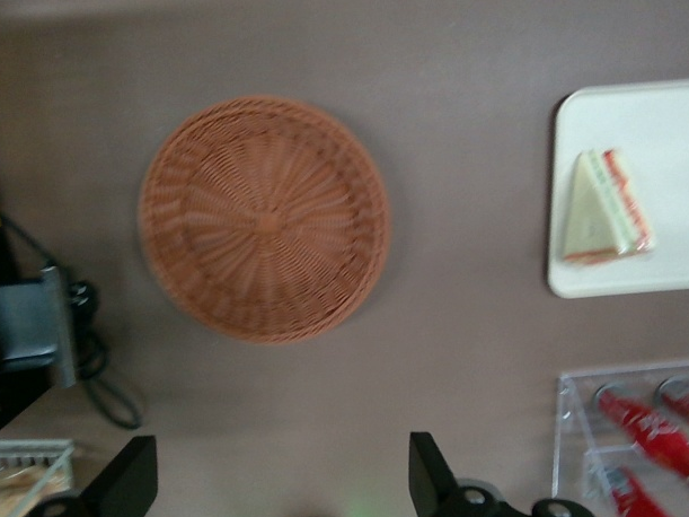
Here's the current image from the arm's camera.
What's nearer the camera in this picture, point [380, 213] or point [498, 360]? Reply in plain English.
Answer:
It's point [380, 213].
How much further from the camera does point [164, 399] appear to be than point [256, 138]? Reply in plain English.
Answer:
Around 0.099 meters deeper.
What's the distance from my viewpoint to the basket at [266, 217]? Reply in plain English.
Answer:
Close to 0.557 meters.
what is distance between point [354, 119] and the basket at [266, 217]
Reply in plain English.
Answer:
Looks like 0.163 meters.
